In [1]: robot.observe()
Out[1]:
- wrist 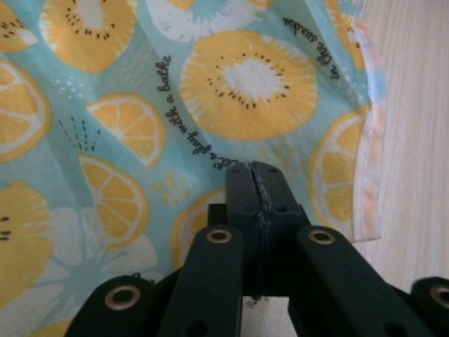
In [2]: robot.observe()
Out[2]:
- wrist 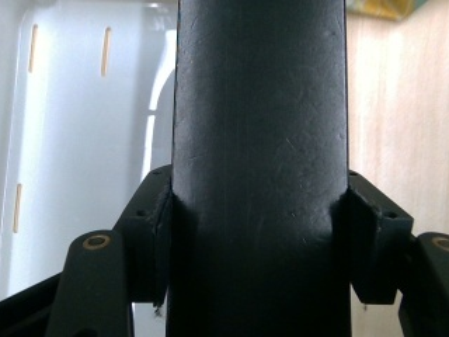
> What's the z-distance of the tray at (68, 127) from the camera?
Approximately 0.217 metres
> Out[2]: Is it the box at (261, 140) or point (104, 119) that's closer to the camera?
The box at (261, 140)
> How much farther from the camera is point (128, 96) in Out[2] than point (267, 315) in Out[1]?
0.132 metres
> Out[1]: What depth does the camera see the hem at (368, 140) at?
Approximately 0.129 metres
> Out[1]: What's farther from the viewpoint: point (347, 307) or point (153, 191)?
Point (153, 191)
